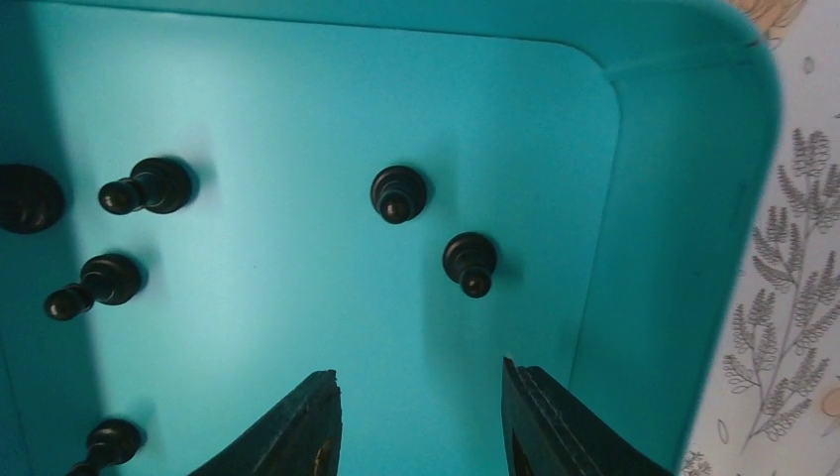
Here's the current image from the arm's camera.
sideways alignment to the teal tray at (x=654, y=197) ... 2.0 in to the right
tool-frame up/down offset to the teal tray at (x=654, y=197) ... 1.5 in up
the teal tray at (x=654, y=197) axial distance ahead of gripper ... 0.9 in
